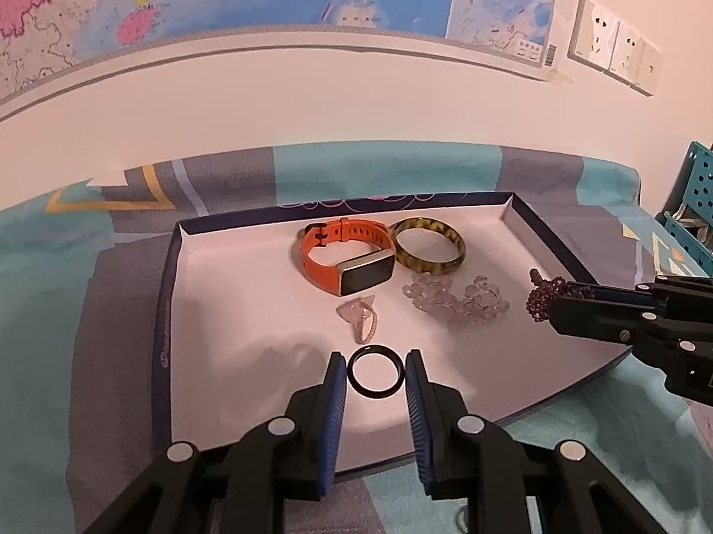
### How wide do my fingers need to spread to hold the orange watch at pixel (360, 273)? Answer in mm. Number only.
63

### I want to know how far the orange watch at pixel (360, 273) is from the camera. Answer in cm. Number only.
21.7

